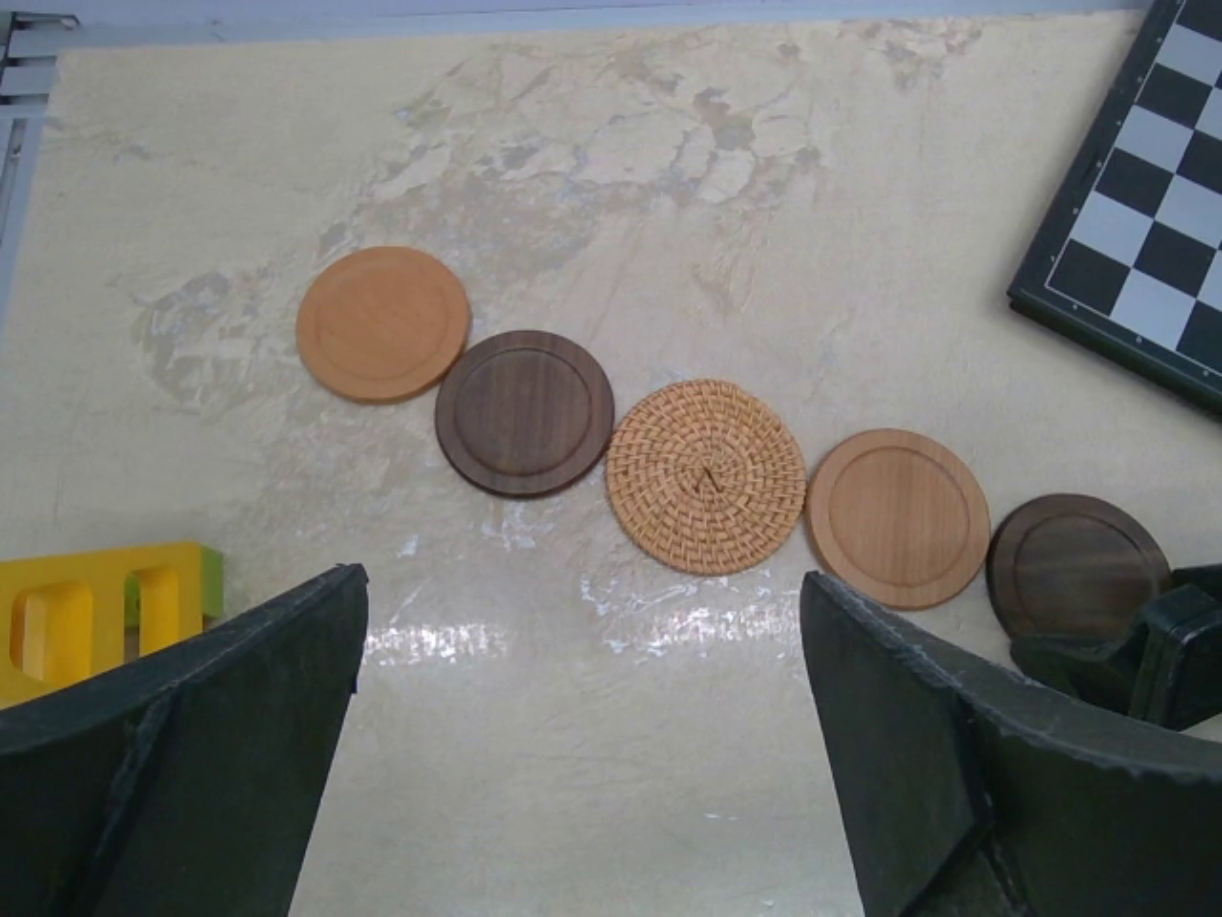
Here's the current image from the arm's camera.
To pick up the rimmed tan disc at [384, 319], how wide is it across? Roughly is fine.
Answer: Approximately 89 millimeters
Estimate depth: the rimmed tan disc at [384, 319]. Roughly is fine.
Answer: Approximately 387 millimeters
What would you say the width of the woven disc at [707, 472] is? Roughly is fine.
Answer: Approximately 98 millimeters
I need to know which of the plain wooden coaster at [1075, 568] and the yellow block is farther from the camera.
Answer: The plain wooden coaster
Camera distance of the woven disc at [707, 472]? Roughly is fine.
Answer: Approximately 367 millimeters
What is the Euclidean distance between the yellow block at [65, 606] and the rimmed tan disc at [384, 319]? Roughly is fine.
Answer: Approximately 195 millimeters
